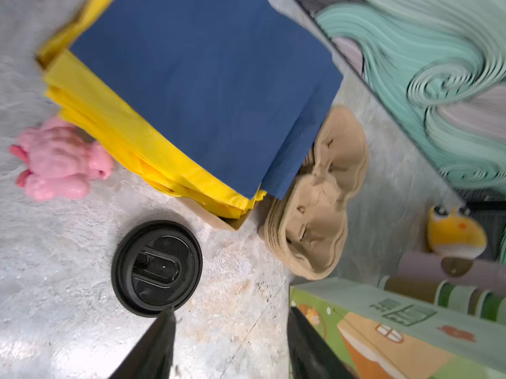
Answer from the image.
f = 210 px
Is the gripper going to be short of the yellow sheet at 95,108 even after moving 7cm in the direction it points? Write 1 for yes and 0 for no.
Answer: 1
in the cam frame, jaws up or down toward the blue cloth at 226,75
Reply in plain English.
Answer: From the wrist cam's viewpoint, getting the tool on the blue cloth at 226,75 means going up.
how far to strafe and how far to raise or lower to aim at the yellow sheet at 95,108
Reply in plain English.
Answer: The planar move that aligns the end effector with the yellow sheet at 95,108 is 10cm to the left and 7cm up.
By how much should the gripper move forward to bring its tips level with the blue cloth at 226,75? Reply in plain English.
Answer: The remaining forward travel before the fingers are even with the blue cloth at 226,75 is 19cm.
